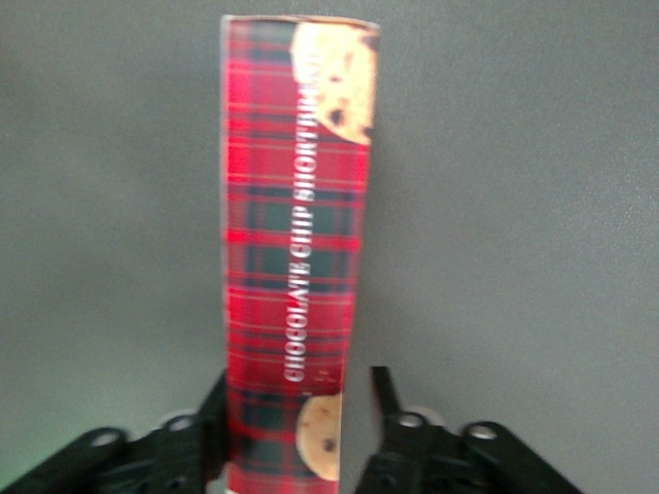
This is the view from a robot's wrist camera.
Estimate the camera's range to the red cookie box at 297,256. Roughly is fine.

11 cm

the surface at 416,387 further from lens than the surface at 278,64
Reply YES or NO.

YES

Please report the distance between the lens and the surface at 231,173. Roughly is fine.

11 cm

